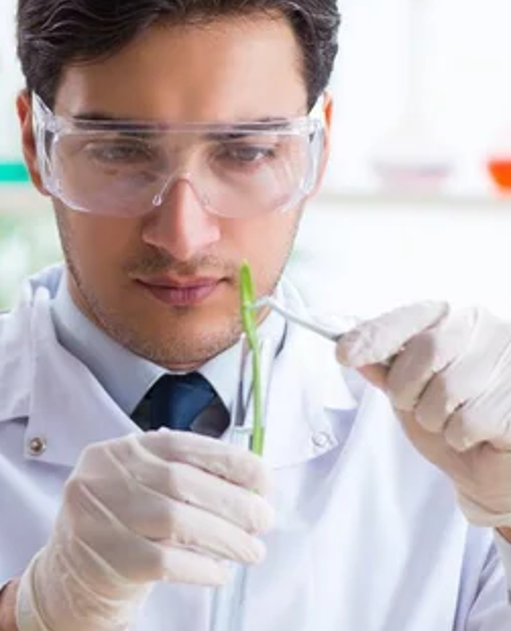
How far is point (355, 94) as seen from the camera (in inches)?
153

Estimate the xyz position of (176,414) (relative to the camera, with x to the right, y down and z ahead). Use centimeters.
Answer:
(-8, 10, 179)

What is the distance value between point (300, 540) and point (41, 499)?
0.26 metres

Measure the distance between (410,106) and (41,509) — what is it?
140 centimetres

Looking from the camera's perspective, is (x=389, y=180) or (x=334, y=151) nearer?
(x=389, y=180)

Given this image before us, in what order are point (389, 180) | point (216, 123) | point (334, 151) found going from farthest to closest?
point (334, 151)
point (389, 180)
point (216, 123)

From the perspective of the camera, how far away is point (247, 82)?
1.68 m

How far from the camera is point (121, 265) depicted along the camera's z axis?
1.70 m

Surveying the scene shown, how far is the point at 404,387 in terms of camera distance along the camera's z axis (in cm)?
146

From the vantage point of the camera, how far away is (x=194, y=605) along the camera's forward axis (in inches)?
68.6

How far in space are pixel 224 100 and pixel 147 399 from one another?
0.33 m

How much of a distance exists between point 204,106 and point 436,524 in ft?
1.64

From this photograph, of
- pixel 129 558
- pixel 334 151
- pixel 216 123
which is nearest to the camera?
pixel 129 558

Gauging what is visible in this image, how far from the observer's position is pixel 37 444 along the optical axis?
5.93ft

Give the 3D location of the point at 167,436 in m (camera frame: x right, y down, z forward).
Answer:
(-0.07, 0.09, 1.40)

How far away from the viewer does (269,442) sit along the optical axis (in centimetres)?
182

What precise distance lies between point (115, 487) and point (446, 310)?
12.0 inches

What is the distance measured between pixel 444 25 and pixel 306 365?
2124 mm

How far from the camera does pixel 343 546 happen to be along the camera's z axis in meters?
1.83

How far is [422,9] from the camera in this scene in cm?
298

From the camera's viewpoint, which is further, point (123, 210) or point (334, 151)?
point (334, 151)

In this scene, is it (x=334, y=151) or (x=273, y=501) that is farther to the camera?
(x=334, y=151)

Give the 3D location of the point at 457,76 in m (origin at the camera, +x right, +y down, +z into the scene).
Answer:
(0.42, -0.50, 3.88)
